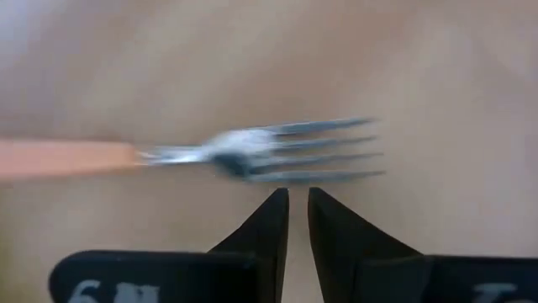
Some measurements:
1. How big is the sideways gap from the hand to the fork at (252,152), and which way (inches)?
0.7 inches left.
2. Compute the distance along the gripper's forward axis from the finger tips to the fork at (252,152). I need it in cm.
About 1.9 centimetres.
